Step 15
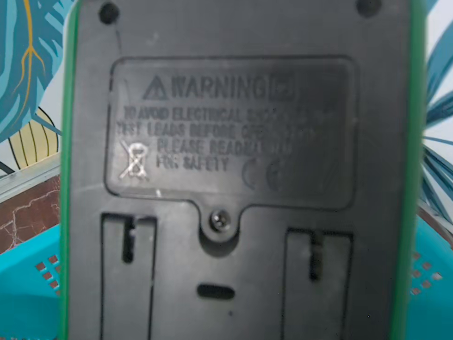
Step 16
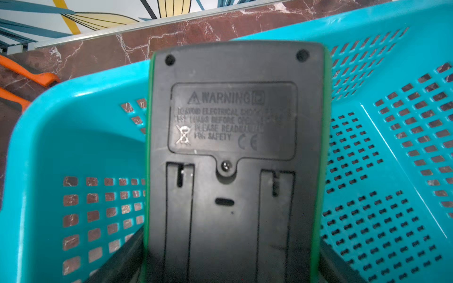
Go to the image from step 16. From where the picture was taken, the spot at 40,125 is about 0.088 m away.
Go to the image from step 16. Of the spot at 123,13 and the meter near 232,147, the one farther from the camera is the spot at 123,13.
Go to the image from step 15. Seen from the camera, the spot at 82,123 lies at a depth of 0.074 m.
